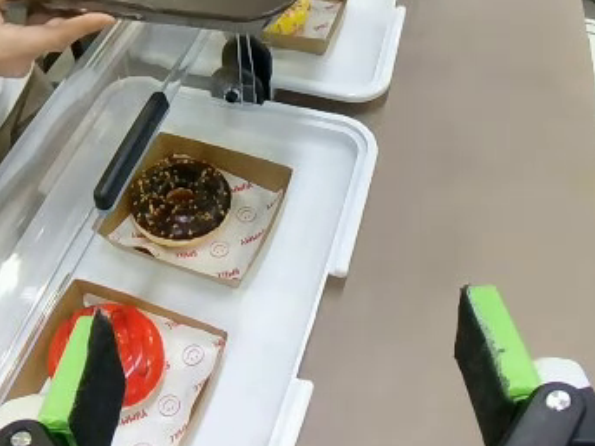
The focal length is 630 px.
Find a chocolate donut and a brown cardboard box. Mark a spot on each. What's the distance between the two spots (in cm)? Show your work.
Chocolate donut: at (181, 200), depth ≈ 56.2 cm
Brown cardboard box: at (254, 169), depth ≈ 59.5 cm
Offset in the image plane ≈ 7.2 cm
Depth offset = 59.5 - 56.2 = 3.3 cm
Straight-line distance = sqrt(offset in the image plane^2 + depth offset^2) = sqrt(7.2^2 + 3.3^2) = 7.9 cm
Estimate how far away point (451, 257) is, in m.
0.542
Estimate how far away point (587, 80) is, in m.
0.688
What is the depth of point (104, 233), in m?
0.546
